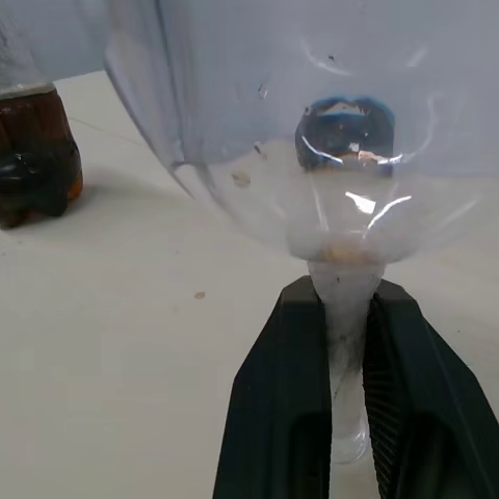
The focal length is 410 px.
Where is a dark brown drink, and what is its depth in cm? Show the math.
Location: (24, 160)
Edge pixels: (8, 94), (31, 215)
Size in the image = sqrt((31 - 8)**2 + (215 - 94)**2) = 123 px
Real size ~ 7.0 cm
Distance from the camera = focal length * real size / size in the image = 410 * 7.0 / 123 = 23.3 cm
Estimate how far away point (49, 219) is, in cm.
25.1
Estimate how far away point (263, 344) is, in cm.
6.9
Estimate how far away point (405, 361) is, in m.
0.064
